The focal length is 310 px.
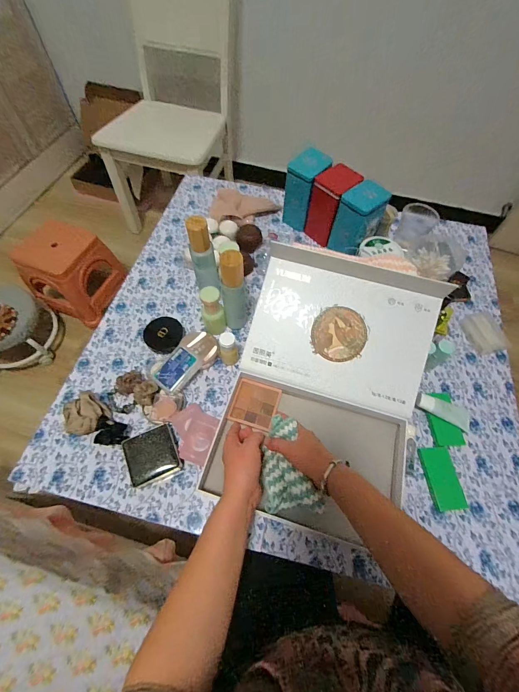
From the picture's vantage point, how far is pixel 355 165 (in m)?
1.619

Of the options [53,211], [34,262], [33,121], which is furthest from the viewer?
[53,211]

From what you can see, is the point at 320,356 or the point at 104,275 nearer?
the point at 320,356

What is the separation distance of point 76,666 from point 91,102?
2175 millimetres

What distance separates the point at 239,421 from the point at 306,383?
0.415ft

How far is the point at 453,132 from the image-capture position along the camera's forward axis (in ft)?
4.354

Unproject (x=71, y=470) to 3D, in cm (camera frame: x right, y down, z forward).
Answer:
(-28.9, 19.1, 47.0)

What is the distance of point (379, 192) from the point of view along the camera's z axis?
1.959ft

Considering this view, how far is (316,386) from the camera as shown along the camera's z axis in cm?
50.2

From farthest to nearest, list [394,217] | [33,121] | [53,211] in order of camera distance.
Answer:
1. [53,211]
2. [33,121]
3. [394,217]

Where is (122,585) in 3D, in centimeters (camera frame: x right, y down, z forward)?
(-22.0, 38.4, 49.0)

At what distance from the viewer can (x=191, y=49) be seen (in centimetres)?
116.6

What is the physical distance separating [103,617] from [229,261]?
54.7cm

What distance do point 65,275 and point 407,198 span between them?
1.710 metres

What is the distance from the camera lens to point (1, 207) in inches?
55.90

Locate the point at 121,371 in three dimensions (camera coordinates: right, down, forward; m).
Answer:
(-0.249, 0.047, 0.552)

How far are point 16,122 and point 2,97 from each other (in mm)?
89

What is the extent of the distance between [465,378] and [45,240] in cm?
128.8

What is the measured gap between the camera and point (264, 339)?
1.684 ft

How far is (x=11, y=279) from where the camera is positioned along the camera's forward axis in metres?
1.522

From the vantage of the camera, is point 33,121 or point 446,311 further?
point 33,121

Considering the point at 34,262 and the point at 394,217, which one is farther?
the point at 34,262

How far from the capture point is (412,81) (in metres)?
1.235
